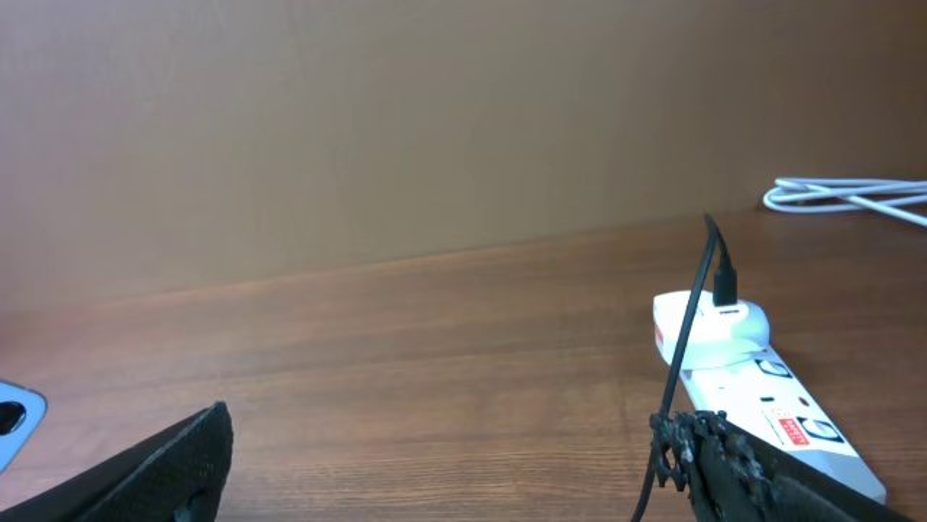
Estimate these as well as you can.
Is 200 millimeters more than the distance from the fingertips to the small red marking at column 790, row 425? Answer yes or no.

no

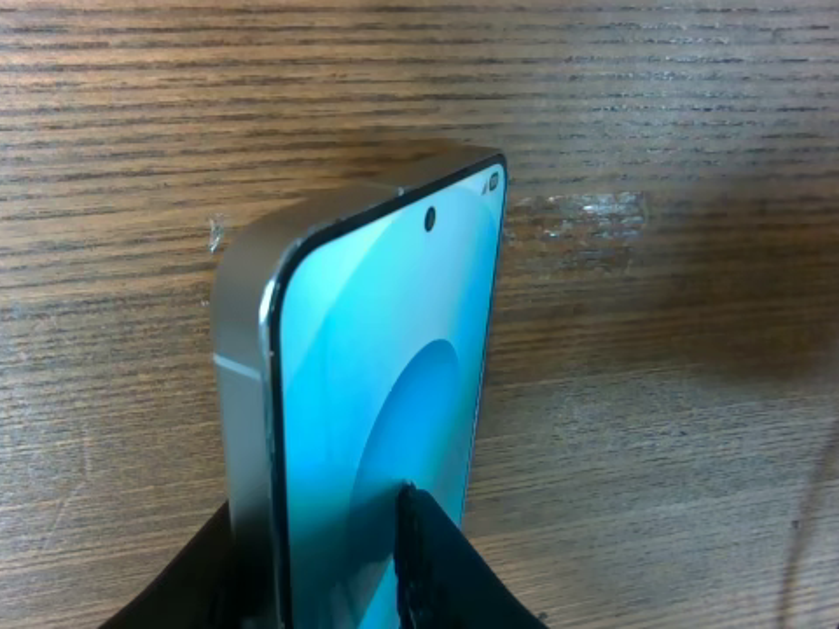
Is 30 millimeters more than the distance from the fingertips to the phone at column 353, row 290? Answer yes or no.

no

